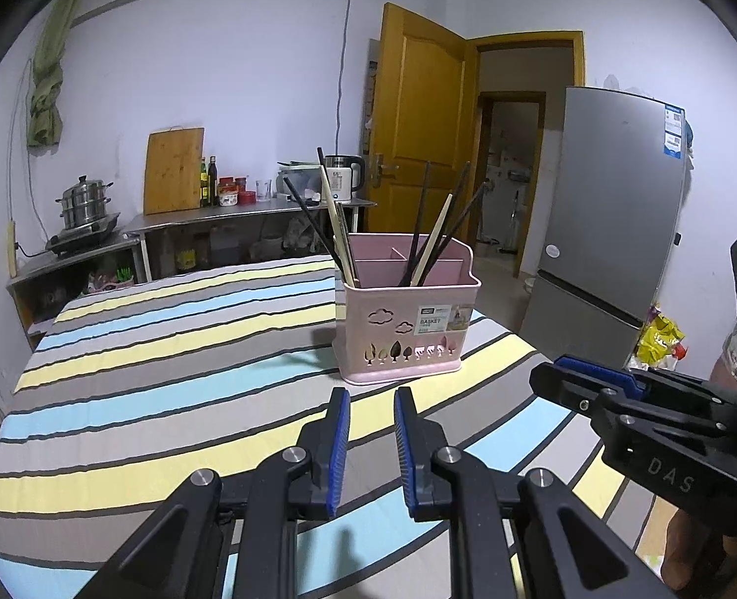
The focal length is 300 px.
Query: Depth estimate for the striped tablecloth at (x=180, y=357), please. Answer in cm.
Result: 32
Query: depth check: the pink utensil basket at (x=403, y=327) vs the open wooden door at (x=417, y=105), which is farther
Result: open wooden door
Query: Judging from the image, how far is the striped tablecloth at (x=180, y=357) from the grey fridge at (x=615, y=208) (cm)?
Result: 119
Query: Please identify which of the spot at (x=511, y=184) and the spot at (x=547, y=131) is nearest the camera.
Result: spot at (x=547, y=131)
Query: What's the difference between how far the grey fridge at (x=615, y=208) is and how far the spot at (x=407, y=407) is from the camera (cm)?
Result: 63
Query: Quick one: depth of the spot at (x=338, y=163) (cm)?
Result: 132
